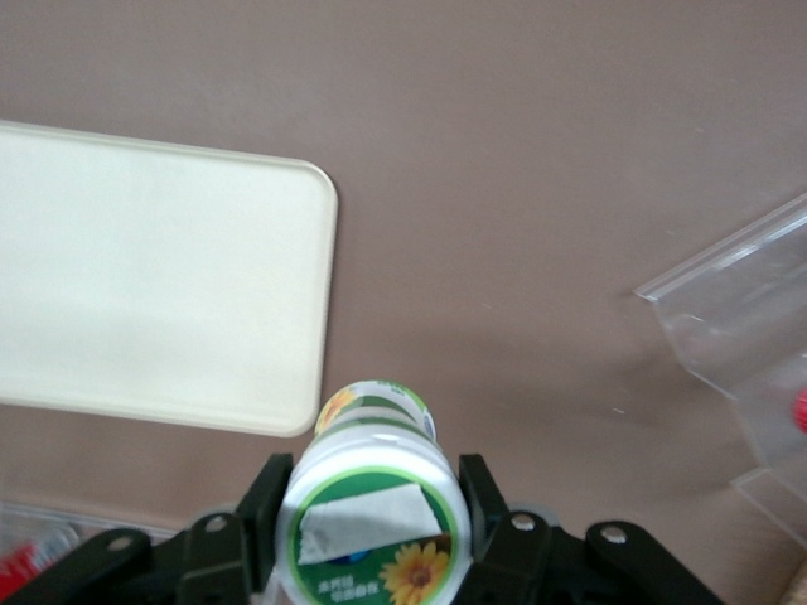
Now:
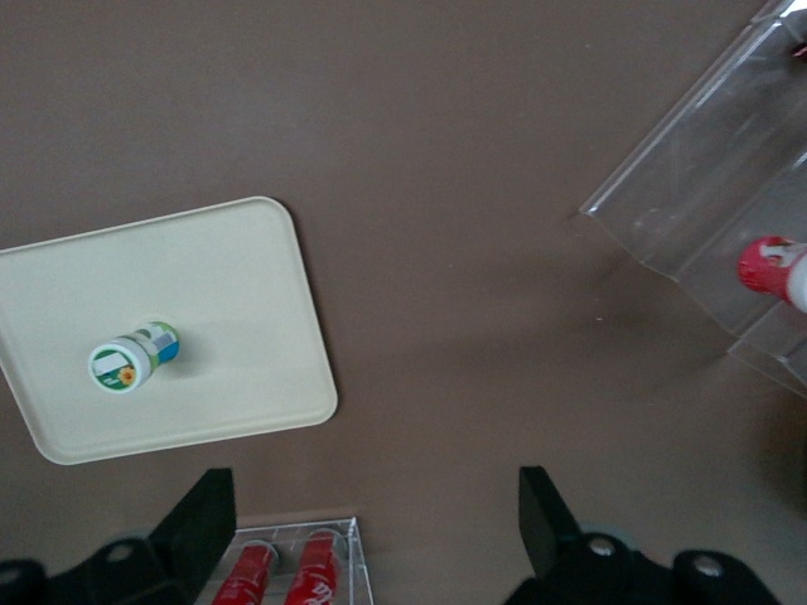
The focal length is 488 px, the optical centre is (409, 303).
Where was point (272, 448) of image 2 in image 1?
[220, 446]
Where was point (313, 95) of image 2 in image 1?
[406, 77]
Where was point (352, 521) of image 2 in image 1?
hidden
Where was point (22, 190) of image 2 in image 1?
[32, 62]
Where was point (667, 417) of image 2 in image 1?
[655, 536]
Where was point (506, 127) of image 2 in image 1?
[594, 182]
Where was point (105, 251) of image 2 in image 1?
[107, 164]
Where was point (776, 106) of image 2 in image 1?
out of view
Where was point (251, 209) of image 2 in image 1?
[295, 175]
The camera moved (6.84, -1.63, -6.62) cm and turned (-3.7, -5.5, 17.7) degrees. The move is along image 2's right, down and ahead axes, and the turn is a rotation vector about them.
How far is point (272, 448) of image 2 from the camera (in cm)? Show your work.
Same point in image 1: (220, 446)
Lens distortion: small
Without the rotation = (220, 446) rotated by (3.7, 5.5, -17.7) degrees = (319, 451)
Shift in x = 319 - 272 = 47 px
Pixels from centre = 319 - 409 = -90 px
Depth = (focal length * move right - pixels from centre * move ahead) / shift = (488 * 6.84 - (-90) * (-6.62)) / 47 = (3337.92 - 595.8) / 47 = 2742.12 / 47 = 58.3 cm
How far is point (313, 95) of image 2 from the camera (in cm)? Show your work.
Same point in image 1: (406, 77)
Lens distortion: small
Without the rotation = (406, 77) rotated by (3.7, 5.5, -17.7) degrees = (377, 44)
Shift in x = 377 - 313 = 64 px
Pixels from centre = 377 - 409 = -32 px
Depth = (focal length * move right - pixels from centre * move ahead) / shift = (488 * 6.84 - (-32) * (-6.62)) / 64 = (3337.92 - 211.84) / 64 = 3126.08 / 64 = 48.8 cm
